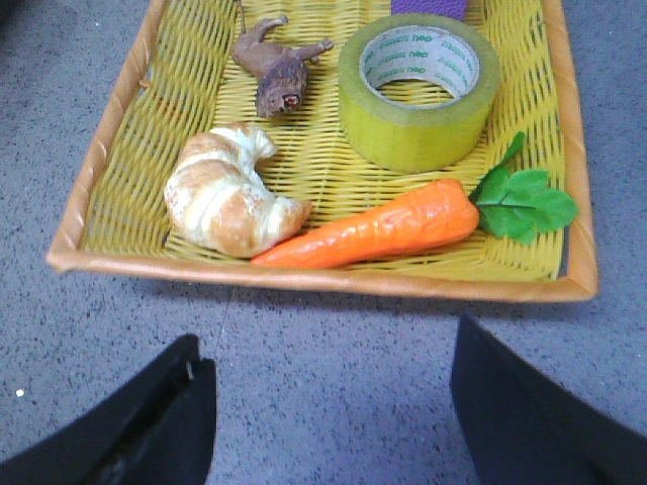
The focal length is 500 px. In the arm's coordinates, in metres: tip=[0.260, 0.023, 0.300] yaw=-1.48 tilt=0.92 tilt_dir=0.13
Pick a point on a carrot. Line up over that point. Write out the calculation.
Carrot: pixel (379, 230)
Where the gripper would land: (351, 469)
Offset right in the image ≈ 0.023 m
Offset up in the image ≈ 0.124 m
Image right, in the arm's axes = (cos(yaw), sin(yaw)) = (cos(-1.48), sin(-1.48)) = (0.091, -0.996)
Image up, in the arm's axes = (-sin(yaw), cos(yaw)) = (0.996, 0.091)
Move = offset right × image right + offset up × image up = 0.023 × (0.091, -0.996) + 0.124 × (0.996, 0.091) = (0.126, -0.012) m
Target = tip + move = (0.260, 0.023) + (0.126, -0.012) = (0.386, 0.011) m
Distance to move = √(0.126² + (-0.012)²) = 0.127 m
Lined up already (within 0.02 m)? 0.127 ≥ 0.02, so no
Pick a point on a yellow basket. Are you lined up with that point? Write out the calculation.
Yellow basket: pixel (303, 279)
Where the gripper would land: (351, 469)
Offset right in the image ≈ -0.019 m
Offset up in the image ≈ 0.080 m
Image right, in the arm's axes = (cos(yaw), sin(yaw)) = (cos(-1.48), sin(-1.48)) = (0.091, -0.996)
Image up, in the arm's axes = (-sin(yaw), cos(yaw)) = (0.996, 0.091)
Move = offset right × image right + offset up × image up = -0.019 × (0.091, -0.996) + 0.080 × (0.996, 0.091) = (0.078, 0.026) m
Target = tip + move = (0.260, 0.023) + (0.078, 0.026) = (0.338, 0.049) m
Distance to move = √(0.078² + 0.026²) = 0.082 m
Lined up (within 0.02 m)? 0.082 ≥ 0.02, so no
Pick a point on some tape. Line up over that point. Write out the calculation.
Tape: pixel (419, 91)
Where the gripper would land: (351, 469)
Offset right in the image ≈ 0.066 m
Offset up in the image ≈ 0.271 m
Image right, in the arm's axes = (cos(yaw), sin(yaw)) = (cos(-1.48), sin(-1.48)) = (0.091, -0.996)
Image up, in the arm's axes = (-sin(yaw), cos(yaw)) = (0.996, 0.091)
Move = offset right × image right + offset up × image up = 0.066 × (0.091, -0.996) + 0.271 × (0.996, 0.091) = (0.276, -0.041) m
Target = tip + move = (0.260, 0.023) + (0.276, -0.041) = (0.536, -0.018) m
Distance to move = √(0.276² + (-0.041)²) = 0.279 m
Lined up already (within 0.02 m)? 0.279 ≥ 0.02, so no
